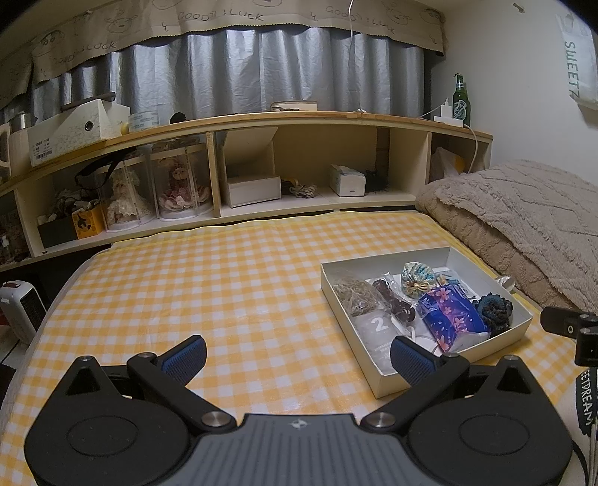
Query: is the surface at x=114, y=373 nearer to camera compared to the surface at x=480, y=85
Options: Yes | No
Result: Yes
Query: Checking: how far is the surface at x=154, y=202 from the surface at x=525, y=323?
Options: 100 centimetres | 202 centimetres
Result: 100 centimetres
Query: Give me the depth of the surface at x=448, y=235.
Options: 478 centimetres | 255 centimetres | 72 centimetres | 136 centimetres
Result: 72 centimetres
